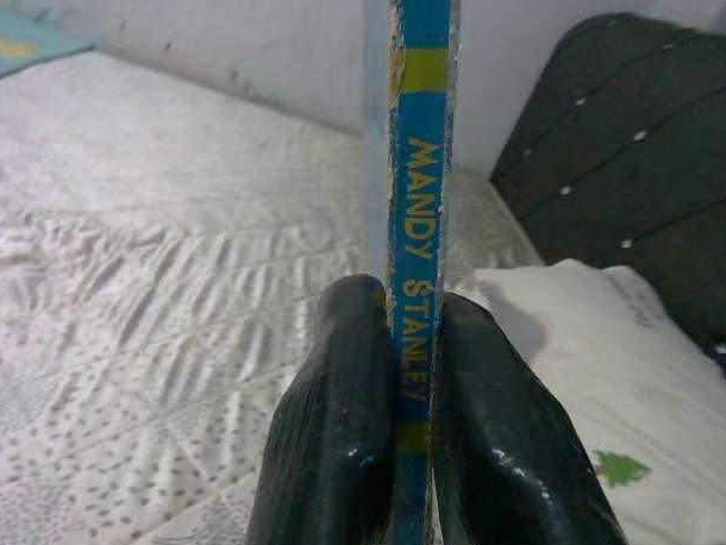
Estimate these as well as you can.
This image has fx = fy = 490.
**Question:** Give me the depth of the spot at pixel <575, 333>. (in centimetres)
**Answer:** Roughly 65.4 centimetres.

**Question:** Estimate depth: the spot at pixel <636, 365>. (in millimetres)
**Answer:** Roughly 595 millimetres.

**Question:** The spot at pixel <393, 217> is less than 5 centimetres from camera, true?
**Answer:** No.

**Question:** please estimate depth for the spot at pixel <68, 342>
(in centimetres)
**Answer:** Roughly 54.2 centimetres.

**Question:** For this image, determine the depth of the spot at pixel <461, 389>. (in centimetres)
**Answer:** Roughly 6.9 centimetres.

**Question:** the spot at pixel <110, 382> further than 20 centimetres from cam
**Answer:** Yes.

